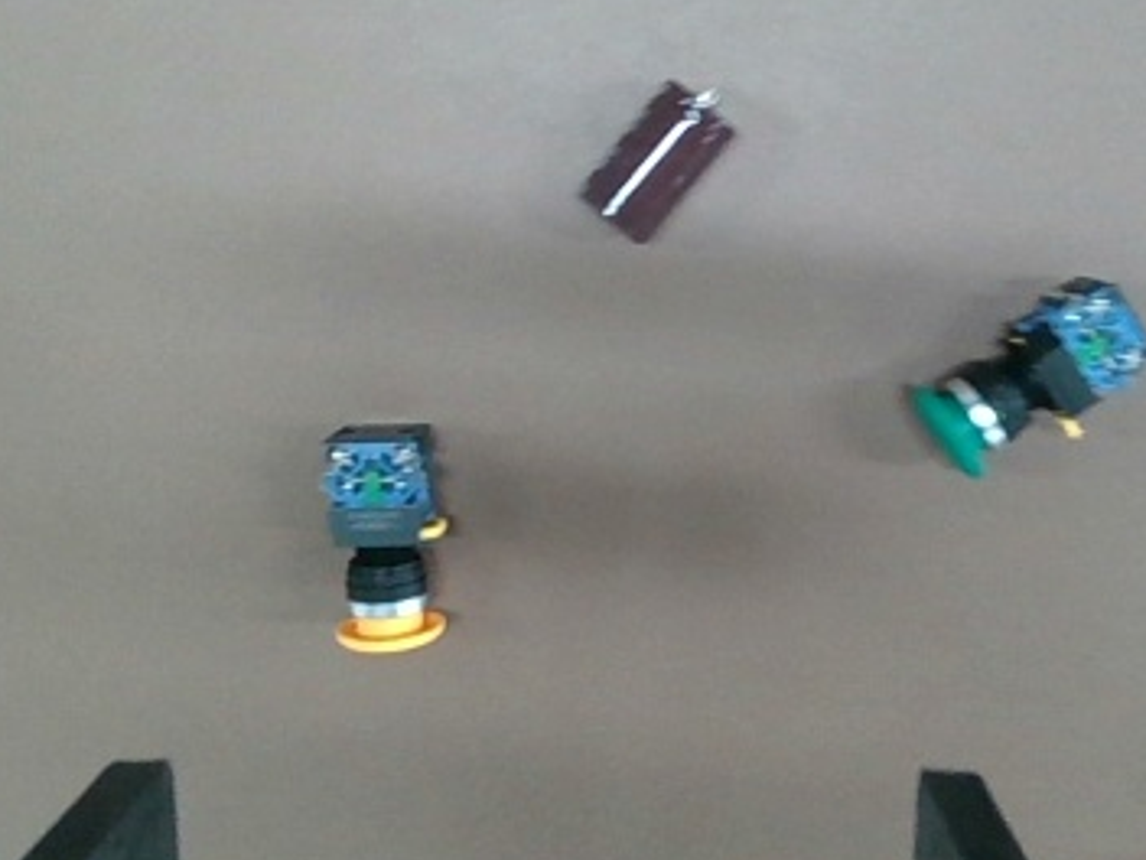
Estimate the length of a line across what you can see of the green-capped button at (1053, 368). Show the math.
Real span ≈ 8.1 cm
Edge pixels: (939, 449), (1134, 313)
Apparent span = √((1134 - 939)² + (449 - 313)²) = 238 px
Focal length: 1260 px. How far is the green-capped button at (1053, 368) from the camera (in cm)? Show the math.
Distance = focal length · real span / apparent span = 1260 · 8.1 / 238 = 42.9 cm
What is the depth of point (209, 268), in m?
0.46
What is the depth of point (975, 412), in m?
0.43
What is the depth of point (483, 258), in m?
0.46
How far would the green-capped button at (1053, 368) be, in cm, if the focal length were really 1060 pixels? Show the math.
Distance = focal length · real span / apparent span = 1060 · 8.1 / 238 = 36.1 cm
